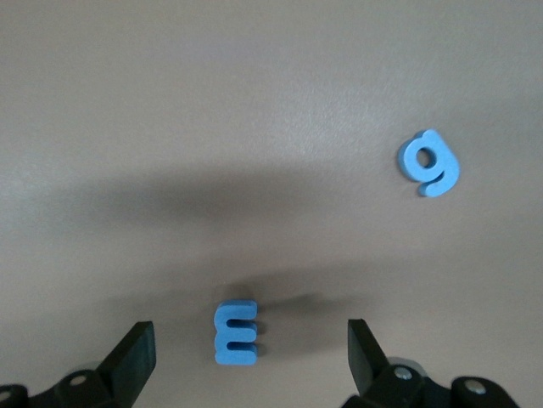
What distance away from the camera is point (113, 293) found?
0.19 metres

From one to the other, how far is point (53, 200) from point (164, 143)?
0.237 ft

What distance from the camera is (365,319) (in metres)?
0.19

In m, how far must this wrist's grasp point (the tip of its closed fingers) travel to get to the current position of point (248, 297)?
0.03

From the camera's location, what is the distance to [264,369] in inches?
7.76

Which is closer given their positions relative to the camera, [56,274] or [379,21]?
[379,21]

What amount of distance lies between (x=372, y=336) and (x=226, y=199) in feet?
0.33

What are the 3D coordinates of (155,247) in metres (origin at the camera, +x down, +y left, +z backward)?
(0.024, 0.067, -0.188)

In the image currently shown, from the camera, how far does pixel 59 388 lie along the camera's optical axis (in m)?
0.10

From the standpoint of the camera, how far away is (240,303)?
18.8 cm

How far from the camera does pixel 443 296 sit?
18.9 cm

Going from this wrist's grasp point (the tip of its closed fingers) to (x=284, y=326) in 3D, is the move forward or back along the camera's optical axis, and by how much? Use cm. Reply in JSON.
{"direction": "forward", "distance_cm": 3.0}

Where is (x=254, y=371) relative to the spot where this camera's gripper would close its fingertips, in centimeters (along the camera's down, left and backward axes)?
(4.0, 0.1, -3.4)

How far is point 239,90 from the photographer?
176 mm

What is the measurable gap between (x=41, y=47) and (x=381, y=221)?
0.680ft

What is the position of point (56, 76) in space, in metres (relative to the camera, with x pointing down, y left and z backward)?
(-0.069, 0.117, -0.176)

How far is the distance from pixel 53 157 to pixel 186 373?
14.7 cm

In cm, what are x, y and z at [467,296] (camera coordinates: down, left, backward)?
(5.3, -11.3, -18.9)

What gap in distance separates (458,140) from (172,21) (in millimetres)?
166

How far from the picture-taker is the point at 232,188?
0.599 ft

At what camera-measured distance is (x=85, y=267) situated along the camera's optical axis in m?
0.19

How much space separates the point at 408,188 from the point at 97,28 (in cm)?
18.8

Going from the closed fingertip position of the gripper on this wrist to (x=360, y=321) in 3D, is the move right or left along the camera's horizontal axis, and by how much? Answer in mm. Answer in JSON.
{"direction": "right", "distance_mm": 49}
